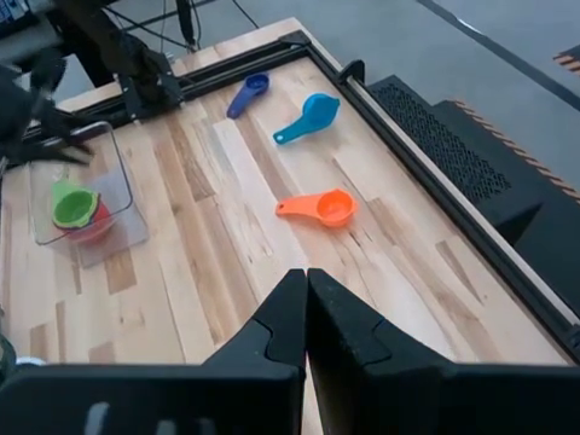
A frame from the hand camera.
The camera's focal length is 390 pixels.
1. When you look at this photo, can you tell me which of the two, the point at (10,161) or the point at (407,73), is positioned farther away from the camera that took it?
point at (407,73)
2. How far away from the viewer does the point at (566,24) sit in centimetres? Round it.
229
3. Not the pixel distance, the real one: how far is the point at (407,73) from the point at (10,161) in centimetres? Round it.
214
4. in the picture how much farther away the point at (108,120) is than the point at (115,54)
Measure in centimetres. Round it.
12
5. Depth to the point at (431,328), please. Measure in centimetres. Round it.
53
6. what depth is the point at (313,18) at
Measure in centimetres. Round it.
264
